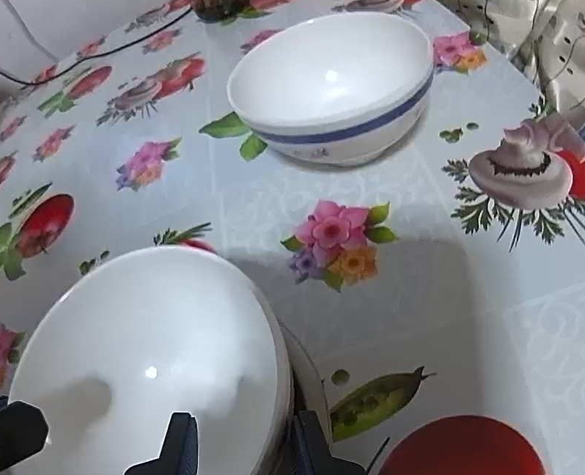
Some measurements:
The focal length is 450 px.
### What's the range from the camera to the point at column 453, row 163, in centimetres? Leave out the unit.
24

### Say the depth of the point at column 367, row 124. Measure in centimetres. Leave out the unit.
20

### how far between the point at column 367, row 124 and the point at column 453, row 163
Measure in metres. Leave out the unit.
0.07

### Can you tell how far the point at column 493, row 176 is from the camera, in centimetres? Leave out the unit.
22

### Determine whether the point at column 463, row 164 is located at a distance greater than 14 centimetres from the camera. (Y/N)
Y

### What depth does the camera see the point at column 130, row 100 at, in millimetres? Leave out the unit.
417

